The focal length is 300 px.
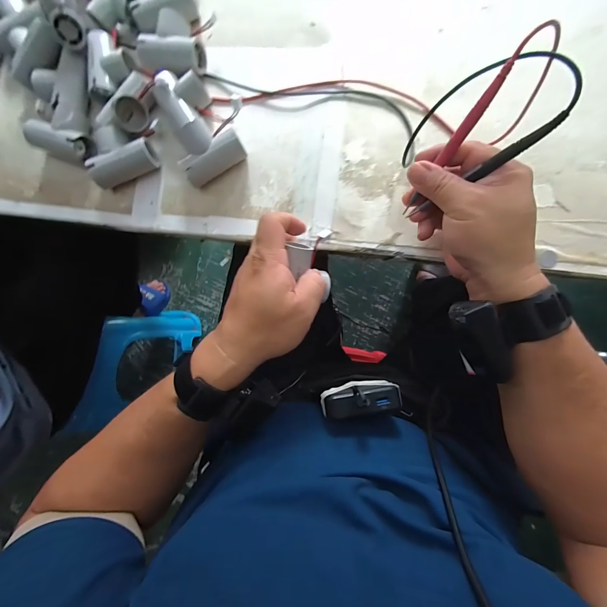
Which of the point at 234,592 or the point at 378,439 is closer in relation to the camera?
the point at 234,592

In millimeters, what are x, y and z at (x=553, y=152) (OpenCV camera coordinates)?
(263, -159, 311)

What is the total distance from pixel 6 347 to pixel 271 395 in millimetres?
541

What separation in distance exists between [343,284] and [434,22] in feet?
2.54

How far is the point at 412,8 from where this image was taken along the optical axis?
355mm

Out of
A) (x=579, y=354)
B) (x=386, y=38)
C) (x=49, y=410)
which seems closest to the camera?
(x=579, y=354)

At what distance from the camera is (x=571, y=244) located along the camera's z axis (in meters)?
0.31

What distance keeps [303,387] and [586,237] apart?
0.35 m

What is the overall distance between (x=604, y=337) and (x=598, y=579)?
1.08 metres

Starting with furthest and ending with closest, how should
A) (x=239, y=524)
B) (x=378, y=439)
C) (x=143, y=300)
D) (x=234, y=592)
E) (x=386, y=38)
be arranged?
(x=143, y=300) > (x=386, y=38) > (x=378, y=439) > (x=239, y=524) > (x=234, y=592)

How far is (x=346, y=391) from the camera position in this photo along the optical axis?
284mm

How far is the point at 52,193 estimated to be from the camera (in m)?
0.38

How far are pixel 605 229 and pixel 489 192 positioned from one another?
178 millimetres

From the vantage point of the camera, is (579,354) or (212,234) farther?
(212,234)

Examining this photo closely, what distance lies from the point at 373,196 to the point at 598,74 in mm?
260

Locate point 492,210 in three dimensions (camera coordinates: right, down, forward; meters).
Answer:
(0.147, -0.073, 0.230)

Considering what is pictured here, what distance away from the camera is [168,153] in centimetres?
36.3

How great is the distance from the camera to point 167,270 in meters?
1.18

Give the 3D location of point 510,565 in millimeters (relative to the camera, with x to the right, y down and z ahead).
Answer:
(141, 178, 202)

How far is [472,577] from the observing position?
18.6 cm

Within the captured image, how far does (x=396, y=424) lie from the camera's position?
30.4cm

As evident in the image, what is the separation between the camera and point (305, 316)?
25.1 centimetres

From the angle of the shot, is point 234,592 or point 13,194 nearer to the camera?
point 234,592
